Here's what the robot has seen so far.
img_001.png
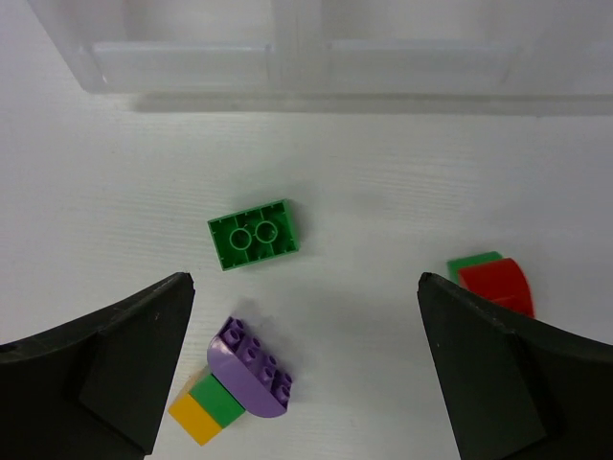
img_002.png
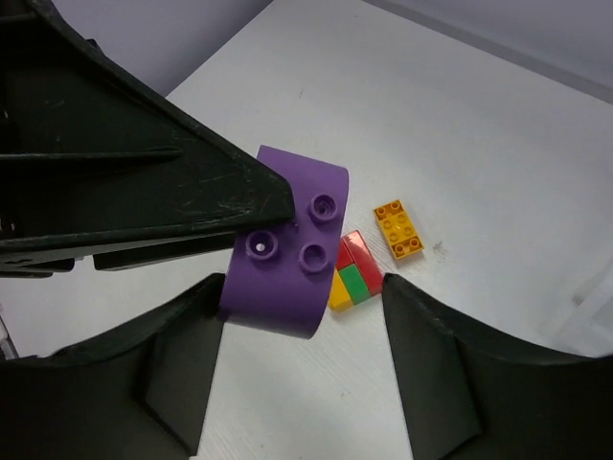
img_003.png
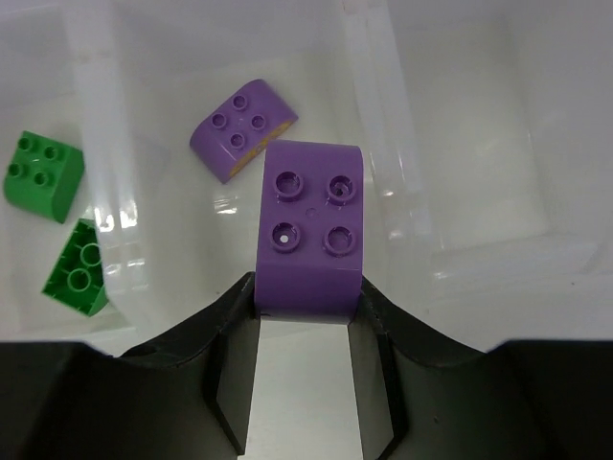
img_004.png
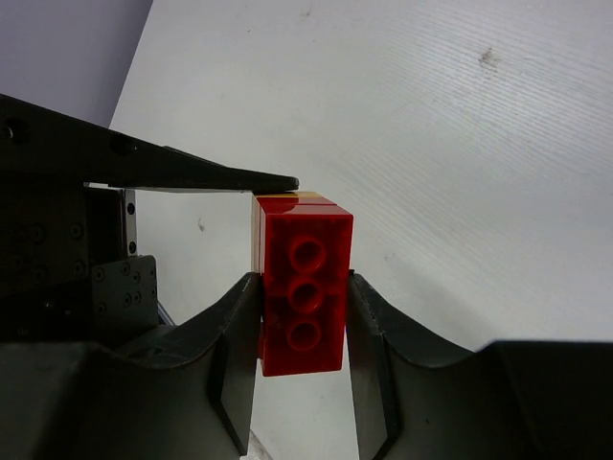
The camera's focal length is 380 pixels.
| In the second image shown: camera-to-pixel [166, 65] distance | 62.1 centimeters |
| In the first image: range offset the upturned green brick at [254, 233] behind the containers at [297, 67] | 3.5 centimeters |
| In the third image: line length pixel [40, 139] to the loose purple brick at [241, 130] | 11.9 centimeters |
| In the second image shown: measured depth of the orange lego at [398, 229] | 39.6 centimeters |
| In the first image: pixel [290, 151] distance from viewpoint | 23.4 centimeters |
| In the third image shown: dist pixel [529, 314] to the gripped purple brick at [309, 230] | 19.0 centimeters |
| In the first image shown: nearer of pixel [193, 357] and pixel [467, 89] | pixel [467, 89] |
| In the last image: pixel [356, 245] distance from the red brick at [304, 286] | 21.6 centimeters |
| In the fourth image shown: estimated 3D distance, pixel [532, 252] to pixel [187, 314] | 39.9 centimeters |
